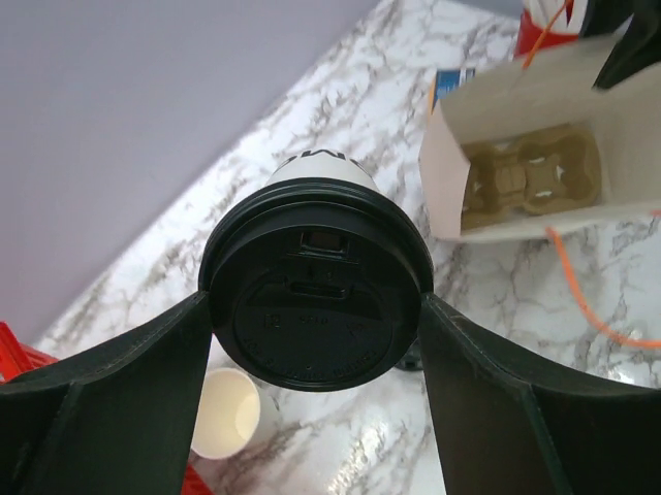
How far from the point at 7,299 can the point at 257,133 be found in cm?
46.4

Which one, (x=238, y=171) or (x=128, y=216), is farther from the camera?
(x=238, y=171)

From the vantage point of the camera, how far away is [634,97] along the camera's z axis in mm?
345

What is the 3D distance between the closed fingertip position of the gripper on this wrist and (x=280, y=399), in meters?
0.414

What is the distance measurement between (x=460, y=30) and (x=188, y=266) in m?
0.638

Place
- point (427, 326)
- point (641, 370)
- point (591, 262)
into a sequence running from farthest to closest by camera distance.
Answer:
point (591, 262) → point (641, 370) → point (427, 326)

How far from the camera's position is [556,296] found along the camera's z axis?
0.503 metres

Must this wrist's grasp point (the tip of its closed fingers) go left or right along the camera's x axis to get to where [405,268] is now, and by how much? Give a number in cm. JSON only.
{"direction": "right", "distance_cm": 3.0}

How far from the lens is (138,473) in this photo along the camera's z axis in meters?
0.089

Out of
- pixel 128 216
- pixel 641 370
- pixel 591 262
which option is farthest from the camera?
pixel 128 216

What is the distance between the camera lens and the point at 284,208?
0.425 ft

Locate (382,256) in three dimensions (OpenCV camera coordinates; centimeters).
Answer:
(1.6, 0.1, 12.9)

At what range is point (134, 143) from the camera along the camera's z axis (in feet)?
1.947

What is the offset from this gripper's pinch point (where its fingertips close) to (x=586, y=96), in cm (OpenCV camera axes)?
(22.3, -15.2, 19.3)

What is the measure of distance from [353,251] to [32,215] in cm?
58.4

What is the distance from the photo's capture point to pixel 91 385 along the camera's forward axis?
72 mm

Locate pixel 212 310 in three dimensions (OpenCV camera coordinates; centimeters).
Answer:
(-4.2, 2.0, 14.0)

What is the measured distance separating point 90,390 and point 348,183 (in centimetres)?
9.3

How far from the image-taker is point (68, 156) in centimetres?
53.3

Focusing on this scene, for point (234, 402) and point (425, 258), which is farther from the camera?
point (234, 402)

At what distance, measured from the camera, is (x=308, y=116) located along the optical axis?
72.3cm

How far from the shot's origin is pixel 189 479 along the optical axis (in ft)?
1.506

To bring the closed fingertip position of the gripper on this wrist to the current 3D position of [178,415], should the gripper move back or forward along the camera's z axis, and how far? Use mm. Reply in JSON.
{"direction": "back", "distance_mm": 37}

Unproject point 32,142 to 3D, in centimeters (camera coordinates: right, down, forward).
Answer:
(-37.0, -13.5, 49.1)

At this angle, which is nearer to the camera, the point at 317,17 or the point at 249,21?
the point at 249,21

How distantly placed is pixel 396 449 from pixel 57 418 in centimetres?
46.9

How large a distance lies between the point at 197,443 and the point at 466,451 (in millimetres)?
392
